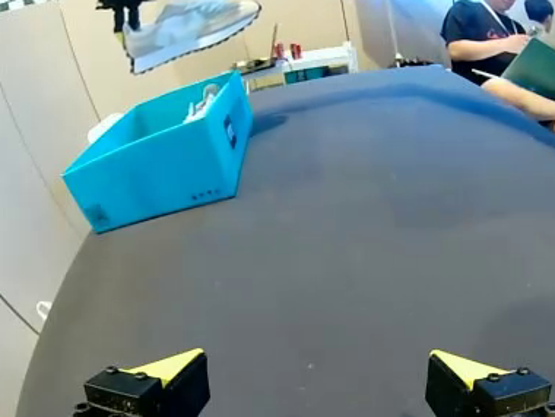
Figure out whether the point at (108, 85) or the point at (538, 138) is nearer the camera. the point at (538, 138)
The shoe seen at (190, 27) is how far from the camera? approximately 0.510 metres
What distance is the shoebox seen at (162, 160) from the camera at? approximately 0.447 metres
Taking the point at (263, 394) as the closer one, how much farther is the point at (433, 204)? approximately 0.134 metres
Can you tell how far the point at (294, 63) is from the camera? approximately 1.682 metres
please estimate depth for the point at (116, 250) approximately 0.468 metres
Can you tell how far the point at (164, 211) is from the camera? approximately 0.505 metres
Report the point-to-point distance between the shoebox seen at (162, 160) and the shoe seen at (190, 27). approximately 0.283 metres
